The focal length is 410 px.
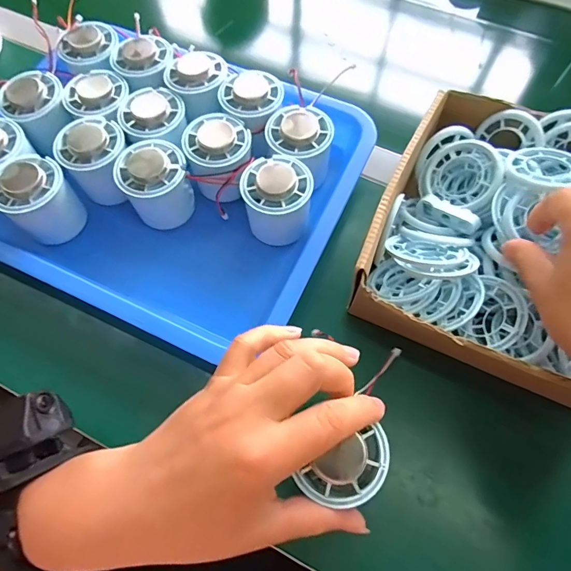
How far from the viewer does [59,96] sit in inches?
13.72

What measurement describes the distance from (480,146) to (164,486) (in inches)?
12.28

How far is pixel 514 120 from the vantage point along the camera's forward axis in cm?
32.6

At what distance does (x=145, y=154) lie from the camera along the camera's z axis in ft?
1.028

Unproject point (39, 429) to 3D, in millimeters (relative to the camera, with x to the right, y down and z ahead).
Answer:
(-133, 78, 220)

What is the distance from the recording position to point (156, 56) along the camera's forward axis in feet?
1.190

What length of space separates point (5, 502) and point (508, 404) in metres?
0.360

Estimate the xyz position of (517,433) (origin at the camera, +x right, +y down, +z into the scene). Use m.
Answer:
(0.190, 0.122, 0.335)

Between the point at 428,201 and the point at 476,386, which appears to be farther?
the point at 476,386

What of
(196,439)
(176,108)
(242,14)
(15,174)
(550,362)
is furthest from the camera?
(242,14)

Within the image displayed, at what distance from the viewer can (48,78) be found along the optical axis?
0.352 metres

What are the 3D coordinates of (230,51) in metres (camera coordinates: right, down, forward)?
(-0.156, -0.670, 1.167)

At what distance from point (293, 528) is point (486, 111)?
33.9 centimetres

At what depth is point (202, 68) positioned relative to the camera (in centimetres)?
35.4

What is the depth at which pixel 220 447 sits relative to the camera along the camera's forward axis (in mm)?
190

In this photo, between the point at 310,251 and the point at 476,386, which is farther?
the point at 476,386

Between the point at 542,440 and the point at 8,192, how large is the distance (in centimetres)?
45.2

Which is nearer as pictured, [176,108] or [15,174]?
[15,174]

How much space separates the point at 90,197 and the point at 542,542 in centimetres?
44.9

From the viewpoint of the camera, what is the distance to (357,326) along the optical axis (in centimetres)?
32.6

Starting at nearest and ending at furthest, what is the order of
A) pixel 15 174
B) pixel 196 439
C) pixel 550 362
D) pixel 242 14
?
pixel 196 439, pixel 550 362, pixel 15 174, pixel 242 14

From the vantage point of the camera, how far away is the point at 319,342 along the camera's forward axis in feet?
0.757

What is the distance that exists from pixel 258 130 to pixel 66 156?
156 millimetres
